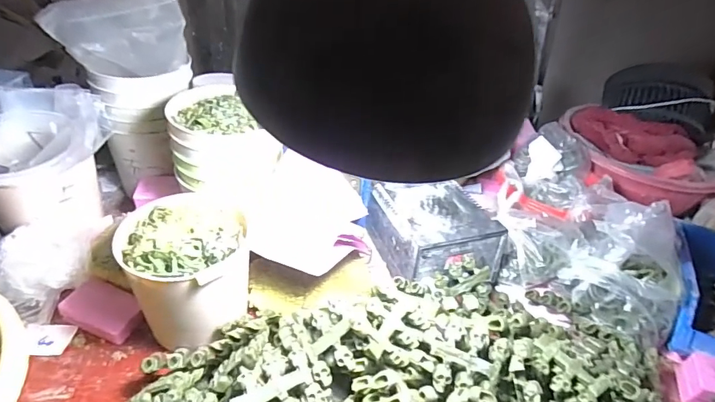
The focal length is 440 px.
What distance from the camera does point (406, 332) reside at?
360 mm

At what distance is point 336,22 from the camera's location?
195 mm

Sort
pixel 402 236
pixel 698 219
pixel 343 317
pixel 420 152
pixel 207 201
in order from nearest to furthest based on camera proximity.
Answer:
pixel 420 152 → pixel 343 317 → pixel 207 201 → pixel 402 236 → pixel 698 219

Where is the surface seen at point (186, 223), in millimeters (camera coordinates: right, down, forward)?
(-157, 20, 404)

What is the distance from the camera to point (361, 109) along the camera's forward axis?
0.20m

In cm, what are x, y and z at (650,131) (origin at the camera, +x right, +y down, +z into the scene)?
(42.3, -10.0, 63.5)

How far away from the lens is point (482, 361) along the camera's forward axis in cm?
35.0

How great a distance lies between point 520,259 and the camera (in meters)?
0.53

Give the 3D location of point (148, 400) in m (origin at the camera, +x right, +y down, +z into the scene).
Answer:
(-0.169, 0.161, 0.355)

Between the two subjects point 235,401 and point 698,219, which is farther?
point 698,219

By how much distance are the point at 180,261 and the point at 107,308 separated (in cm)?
15.3

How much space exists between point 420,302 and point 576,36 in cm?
112.4

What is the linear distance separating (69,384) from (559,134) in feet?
2.14

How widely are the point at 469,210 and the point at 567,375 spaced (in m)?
0.21

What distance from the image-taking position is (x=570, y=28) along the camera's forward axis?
1207 millimetres

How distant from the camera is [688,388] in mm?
439

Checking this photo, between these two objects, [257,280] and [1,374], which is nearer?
[1,374]

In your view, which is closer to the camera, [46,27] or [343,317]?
[343,317]

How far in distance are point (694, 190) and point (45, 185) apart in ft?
2.55

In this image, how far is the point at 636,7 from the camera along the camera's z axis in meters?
1.10

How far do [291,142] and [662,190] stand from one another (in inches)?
24.29

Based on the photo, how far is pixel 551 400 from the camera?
14.37 inches

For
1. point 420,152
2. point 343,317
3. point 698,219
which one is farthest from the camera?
point 698,219
